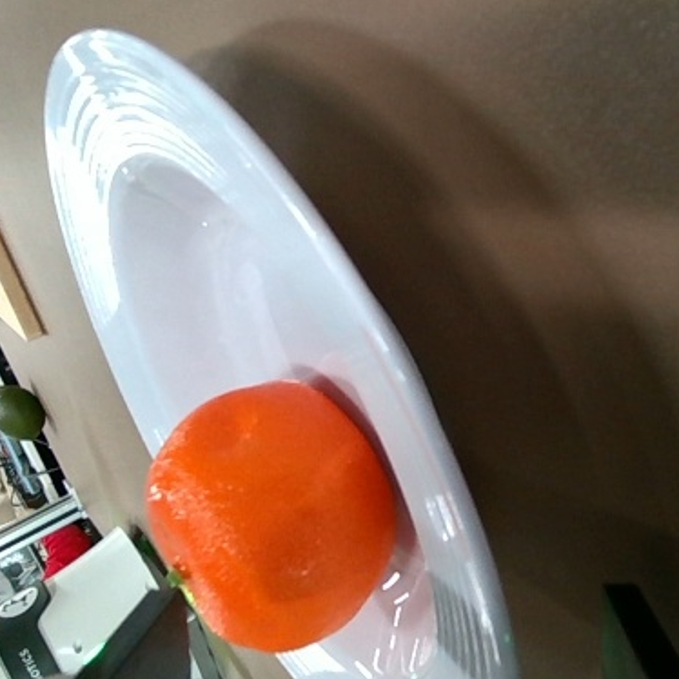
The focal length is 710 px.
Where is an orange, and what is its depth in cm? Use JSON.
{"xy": [271, 500], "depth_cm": 17.2}
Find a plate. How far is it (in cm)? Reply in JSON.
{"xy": [218, 287], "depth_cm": 22.2}
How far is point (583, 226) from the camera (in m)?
0.115
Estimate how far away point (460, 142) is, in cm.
12.9
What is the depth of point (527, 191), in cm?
12.2
